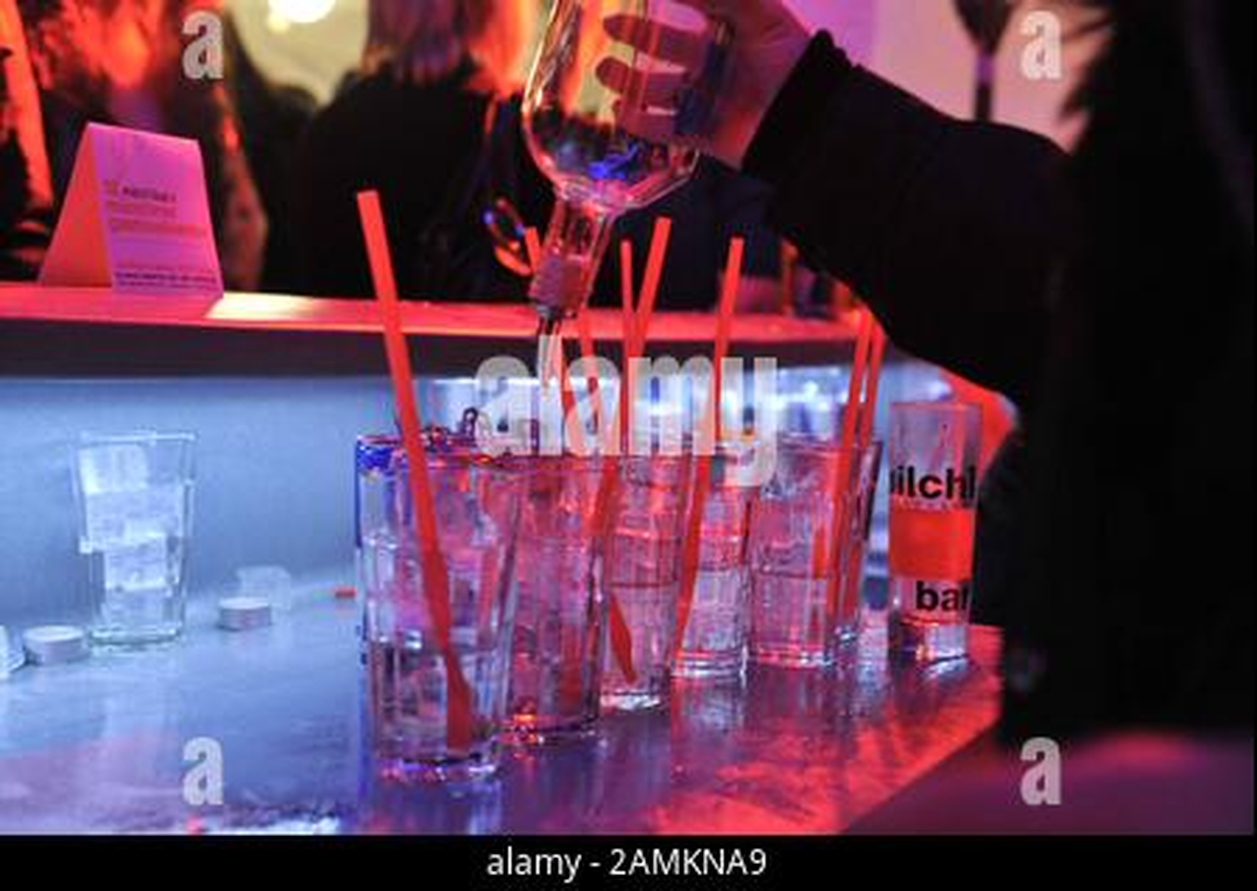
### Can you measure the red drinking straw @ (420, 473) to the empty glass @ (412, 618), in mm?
I get 56 mm.

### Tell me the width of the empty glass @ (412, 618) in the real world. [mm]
roughly 56 mm

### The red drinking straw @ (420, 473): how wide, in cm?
It measures about 0.7 cm.

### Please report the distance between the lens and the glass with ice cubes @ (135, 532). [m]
Estimated at 1.035 m.

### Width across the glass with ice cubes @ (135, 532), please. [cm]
I'd estimate 5.6 cm.

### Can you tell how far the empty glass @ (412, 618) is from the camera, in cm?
I'd say 78.0 cm.

